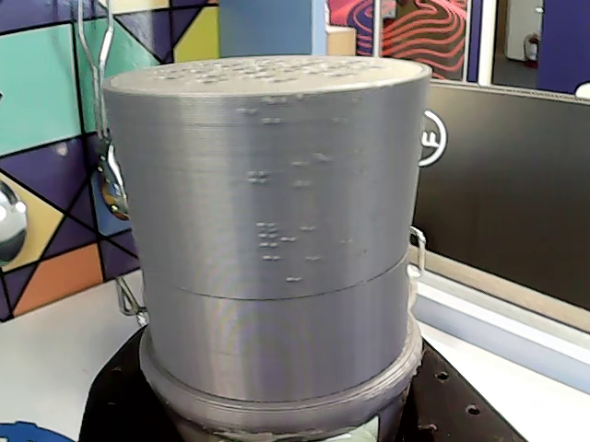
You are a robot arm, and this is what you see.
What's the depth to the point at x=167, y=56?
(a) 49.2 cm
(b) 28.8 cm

(b) 28.8 cm

